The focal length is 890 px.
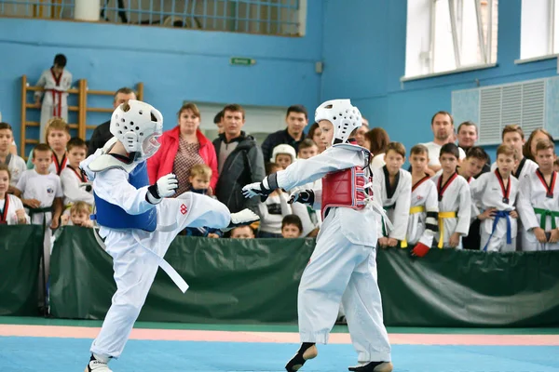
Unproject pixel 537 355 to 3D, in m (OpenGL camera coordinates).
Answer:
(2.03, -1.34, -7.04)

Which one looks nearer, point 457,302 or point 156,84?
point 457,302

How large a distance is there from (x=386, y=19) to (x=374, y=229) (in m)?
10.4

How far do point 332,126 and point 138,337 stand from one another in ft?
8.77

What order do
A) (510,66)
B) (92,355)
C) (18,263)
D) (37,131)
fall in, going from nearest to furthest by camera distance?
(92,355), (18,263), (510,66), (37,131)

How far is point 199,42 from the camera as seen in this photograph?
16.7 m

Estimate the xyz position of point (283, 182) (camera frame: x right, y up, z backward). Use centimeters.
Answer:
(3, 2, -579)

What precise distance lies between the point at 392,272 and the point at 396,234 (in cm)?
49

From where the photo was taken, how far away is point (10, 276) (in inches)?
337

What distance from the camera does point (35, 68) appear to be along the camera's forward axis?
15.7 metres

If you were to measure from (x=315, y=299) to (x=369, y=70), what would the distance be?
10.9 m

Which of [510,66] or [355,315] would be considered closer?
[355,315]

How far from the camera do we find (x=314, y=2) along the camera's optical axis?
17312mm

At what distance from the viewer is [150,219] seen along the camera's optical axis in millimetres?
5387

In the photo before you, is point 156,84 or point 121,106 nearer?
point 121,106

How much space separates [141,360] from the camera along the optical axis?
6156 millimetres

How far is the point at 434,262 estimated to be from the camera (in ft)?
30.2

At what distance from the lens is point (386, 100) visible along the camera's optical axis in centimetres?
1586

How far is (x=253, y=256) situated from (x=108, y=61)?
8436 mm

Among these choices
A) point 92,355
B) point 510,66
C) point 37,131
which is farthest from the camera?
point 37,131

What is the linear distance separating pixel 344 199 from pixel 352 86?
36.0 ft

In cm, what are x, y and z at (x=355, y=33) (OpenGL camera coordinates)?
(141, 284, -1661)

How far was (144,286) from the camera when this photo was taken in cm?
536
